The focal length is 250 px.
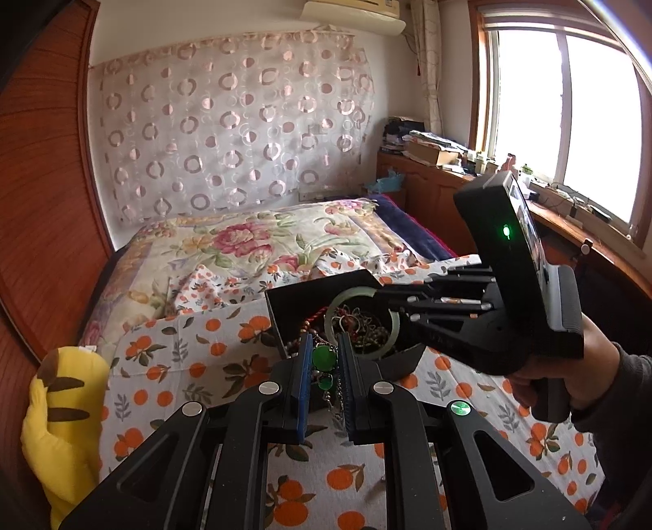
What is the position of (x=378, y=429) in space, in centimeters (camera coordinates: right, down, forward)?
(1.6, 4.6, 6.5)

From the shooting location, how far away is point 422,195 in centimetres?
173.0

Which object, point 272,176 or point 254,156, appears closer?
point 254,156

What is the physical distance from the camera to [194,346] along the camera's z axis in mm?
270

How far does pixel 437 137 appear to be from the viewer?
157.6 cm

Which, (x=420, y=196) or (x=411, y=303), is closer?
(x=411, y=303)

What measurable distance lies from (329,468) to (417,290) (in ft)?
0.57

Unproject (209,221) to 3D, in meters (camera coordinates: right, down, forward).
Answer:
(-0.624, -0.301, 1.220)

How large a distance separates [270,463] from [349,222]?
114.9 cm

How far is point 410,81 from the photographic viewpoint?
5.672 ft

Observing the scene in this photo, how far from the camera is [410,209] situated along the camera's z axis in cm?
190.1

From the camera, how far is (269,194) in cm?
199.2

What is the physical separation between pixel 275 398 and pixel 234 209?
2.11 meters

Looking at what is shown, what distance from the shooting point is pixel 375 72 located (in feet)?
5.32

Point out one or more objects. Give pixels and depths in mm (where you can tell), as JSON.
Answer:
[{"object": "bed", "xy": [227, 330], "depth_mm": 295}, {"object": "green-stone necklace", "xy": [324, 357]}]

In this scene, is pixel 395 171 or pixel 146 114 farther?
pixel 395 171

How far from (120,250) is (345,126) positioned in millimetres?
1877

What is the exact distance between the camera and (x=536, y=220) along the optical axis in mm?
923
